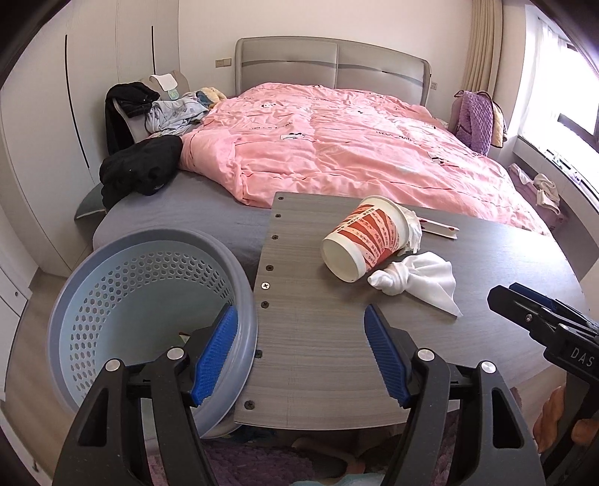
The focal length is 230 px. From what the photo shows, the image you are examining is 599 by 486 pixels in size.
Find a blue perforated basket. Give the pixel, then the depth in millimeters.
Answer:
(150, 299), 307 millimeters

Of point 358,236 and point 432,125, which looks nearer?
point 358,236

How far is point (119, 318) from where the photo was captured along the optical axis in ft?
0.870

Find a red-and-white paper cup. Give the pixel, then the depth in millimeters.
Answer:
[365, 238], 211 millimeters

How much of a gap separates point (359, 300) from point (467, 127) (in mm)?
1821

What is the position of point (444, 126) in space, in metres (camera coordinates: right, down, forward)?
(1.286, -1.158, 1.527)

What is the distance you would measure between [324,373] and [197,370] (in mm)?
138

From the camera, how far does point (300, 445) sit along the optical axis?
463 mm

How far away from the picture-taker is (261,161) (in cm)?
64.0

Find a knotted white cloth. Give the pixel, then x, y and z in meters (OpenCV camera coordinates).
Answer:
[416, 280], at (0.124, 0.028, 0.226)

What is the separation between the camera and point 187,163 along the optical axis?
2.100ft

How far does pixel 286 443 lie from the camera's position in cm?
51.4

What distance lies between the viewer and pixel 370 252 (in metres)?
0.211

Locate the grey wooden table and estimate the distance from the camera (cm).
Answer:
(318, 337), 20.1 cm

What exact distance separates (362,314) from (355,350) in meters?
0.040

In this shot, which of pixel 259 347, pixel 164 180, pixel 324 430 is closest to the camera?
pixel 324 430

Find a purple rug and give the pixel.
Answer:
(262, 464)

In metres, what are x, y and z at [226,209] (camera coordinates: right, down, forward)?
(-0.181, -0.112, 0.536)

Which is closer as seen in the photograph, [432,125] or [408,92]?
[432,125]

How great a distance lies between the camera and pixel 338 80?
1673mm

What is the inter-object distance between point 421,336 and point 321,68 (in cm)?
224.4

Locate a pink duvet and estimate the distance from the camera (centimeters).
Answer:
(356, 150), 67.1 centimeters

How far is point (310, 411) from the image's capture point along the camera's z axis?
155 mm
